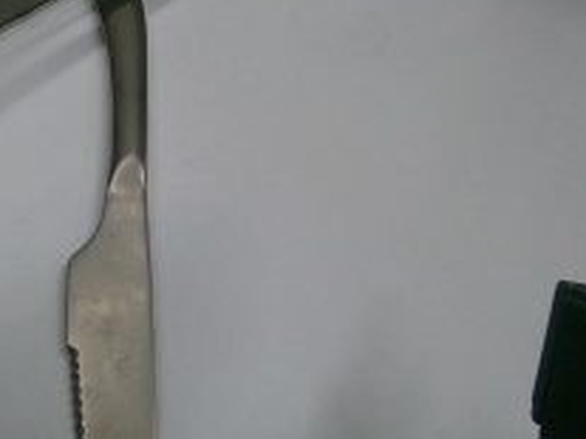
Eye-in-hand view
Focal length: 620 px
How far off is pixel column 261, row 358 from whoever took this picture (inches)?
About 5.8 inches.
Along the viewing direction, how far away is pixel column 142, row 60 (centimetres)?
About 21.3 centimetres.
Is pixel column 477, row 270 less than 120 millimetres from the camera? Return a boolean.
False
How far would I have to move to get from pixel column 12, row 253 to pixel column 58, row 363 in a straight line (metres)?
About 0.035 metres.
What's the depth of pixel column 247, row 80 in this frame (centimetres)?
About 22.4 centimetres.
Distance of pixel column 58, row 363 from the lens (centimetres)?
About 13.2 centimetres.
